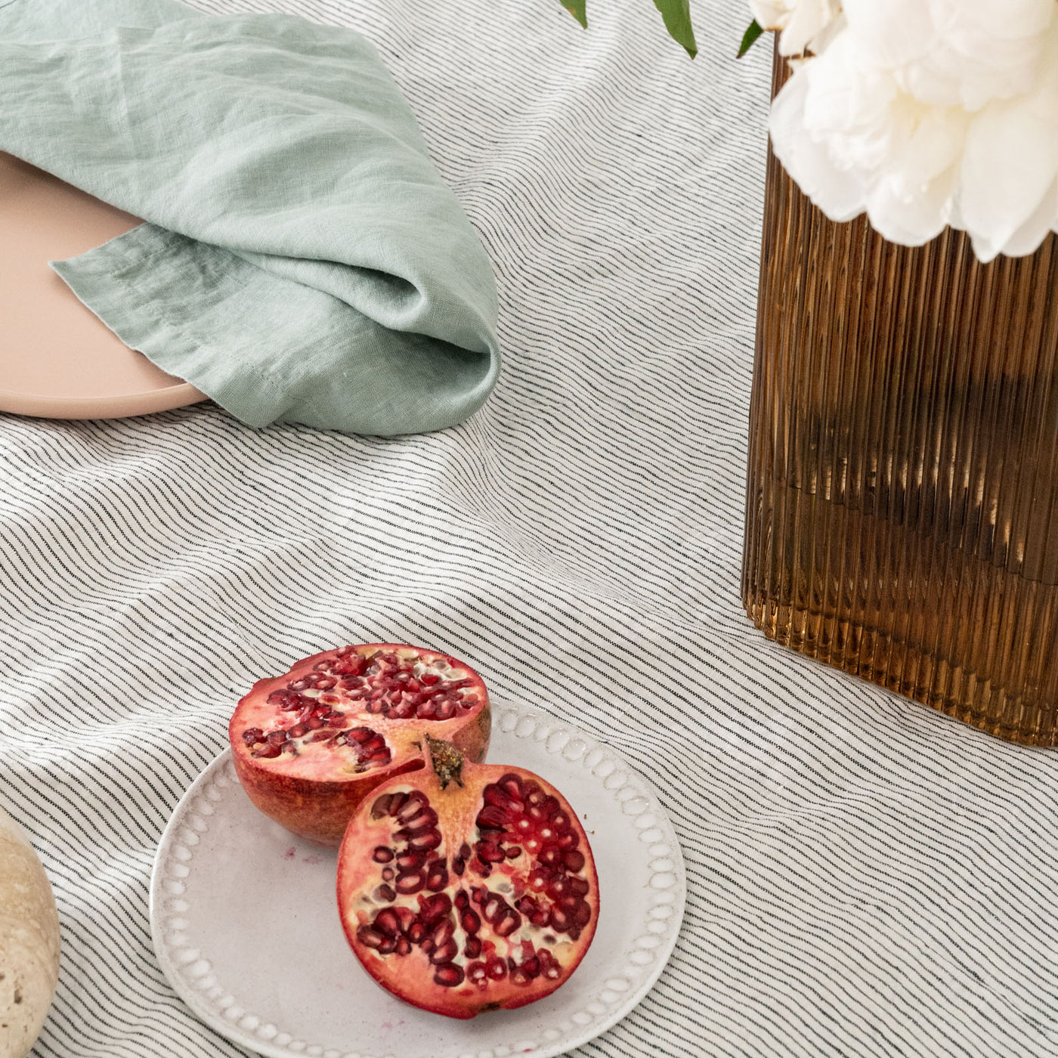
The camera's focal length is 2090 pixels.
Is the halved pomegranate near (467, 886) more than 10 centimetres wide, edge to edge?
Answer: no
